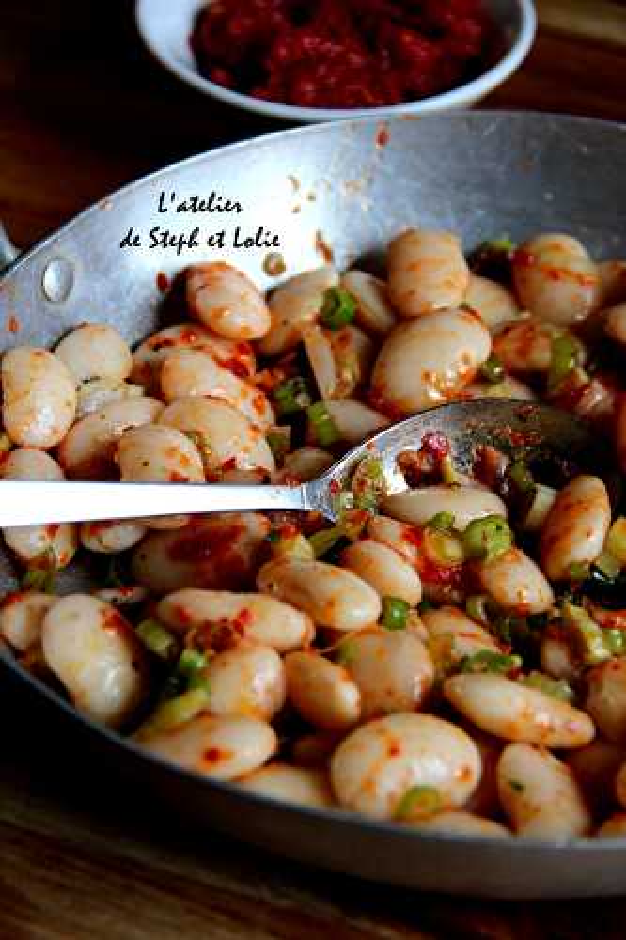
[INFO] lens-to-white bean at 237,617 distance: 32.3 centimeters
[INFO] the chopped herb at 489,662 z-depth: 33.2 centimeters
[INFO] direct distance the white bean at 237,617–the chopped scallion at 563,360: 11.3 centimeters
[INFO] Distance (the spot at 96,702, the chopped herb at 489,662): 6.6 centimeters
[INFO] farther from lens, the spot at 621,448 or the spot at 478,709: The spot at 621,448
